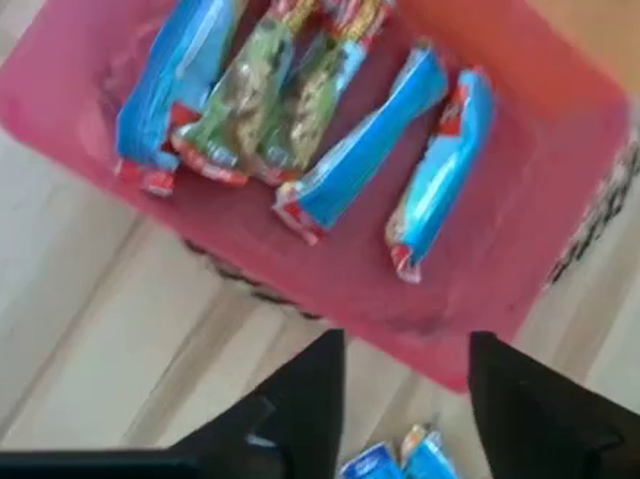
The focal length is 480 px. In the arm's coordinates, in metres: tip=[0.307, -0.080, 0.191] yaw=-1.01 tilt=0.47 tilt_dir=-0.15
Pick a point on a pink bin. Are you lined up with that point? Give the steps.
Pink bin: at (69, 73)
Spot straight below the gripper: (289, 301)
Error right in the image ≈ -0.105 m
Error up in the image ≈ 0.107 m
Image right, in the arm's axes = (cos(yaw), sin(yaw)) = (cos(-1.01), sin(-1.01)) = (0.532, -0.847)
Image up, in the arm's axes = (-sin(yaw), cos(yaw)) = (0.847, 0.532)
Move = error right * image right + error up * image up = -0.105 * (0.532, -0.847) + 0.107 * (0.847, 0.532) = (0.035, 0.146) m
New position = tip + move = (0.307, -0.080) + (0.035, 0.146) = (0.342, 0.066) m
Length of the move = sqrt(0.035^2 + 0.146^2) = 0.150 m
Lined up (within 0.02 m)? 0.150 >= 0.02, so no
